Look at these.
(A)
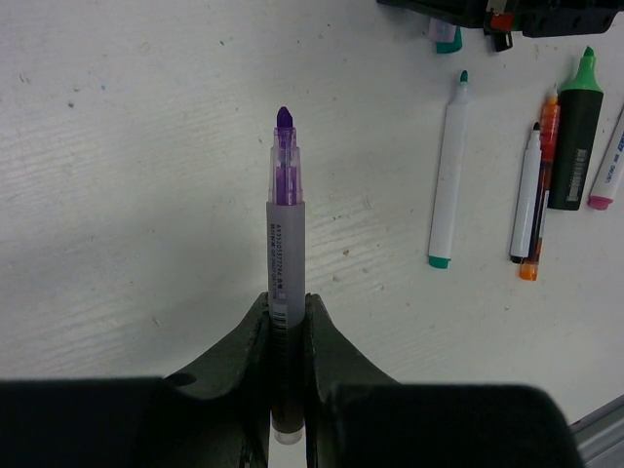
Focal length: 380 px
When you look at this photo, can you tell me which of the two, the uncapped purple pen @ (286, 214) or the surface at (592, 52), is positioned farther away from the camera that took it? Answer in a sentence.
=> The surface at (592, 52) is the farther one.
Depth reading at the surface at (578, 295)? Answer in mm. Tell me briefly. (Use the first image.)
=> Estimated at 269 mm.
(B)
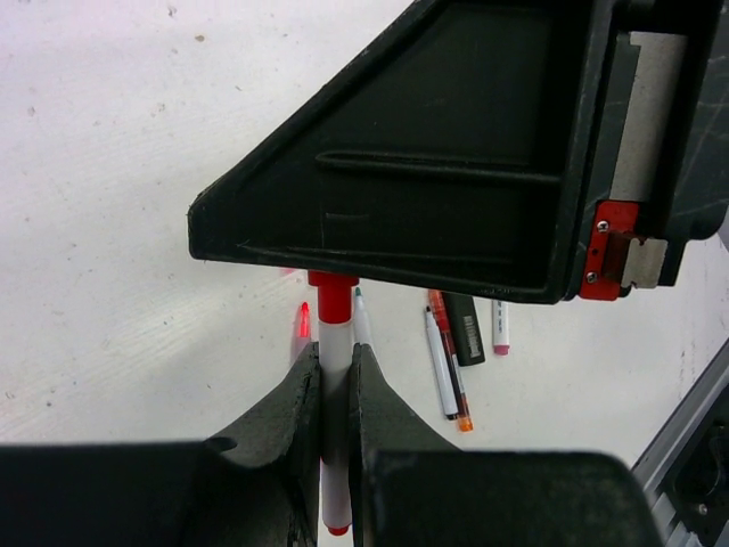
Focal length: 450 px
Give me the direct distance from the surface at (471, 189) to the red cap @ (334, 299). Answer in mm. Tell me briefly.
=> Around 45 mm.
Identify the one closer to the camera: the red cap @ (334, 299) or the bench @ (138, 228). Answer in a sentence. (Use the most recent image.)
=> That would be the red cap.
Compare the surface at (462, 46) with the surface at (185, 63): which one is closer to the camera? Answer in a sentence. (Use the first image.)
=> It looks like the surface at (185, 63) is nearer.
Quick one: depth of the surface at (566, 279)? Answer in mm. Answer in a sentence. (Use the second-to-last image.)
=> It's 263 mm away.
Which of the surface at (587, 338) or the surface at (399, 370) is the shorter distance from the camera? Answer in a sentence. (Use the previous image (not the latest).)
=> The surface at (399, 370) is closest.
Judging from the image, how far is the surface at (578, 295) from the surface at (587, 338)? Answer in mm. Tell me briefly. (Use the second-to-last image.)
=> Roughly 37 mm.
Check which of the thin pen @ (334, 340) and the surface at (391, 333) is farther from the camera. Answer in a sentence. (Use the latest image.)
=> It would be the surface at (391, 333).
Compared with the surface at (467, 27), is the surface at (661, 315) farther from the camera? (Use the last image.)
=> Yes.
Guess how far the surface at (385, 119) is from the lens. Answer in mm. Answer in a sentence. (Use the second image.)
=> The surface at (385, 119) sits about 92 mm away.
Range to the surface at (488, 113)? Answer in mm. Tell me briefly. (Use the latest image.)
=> Roughly 90 mm from the viewpoint.
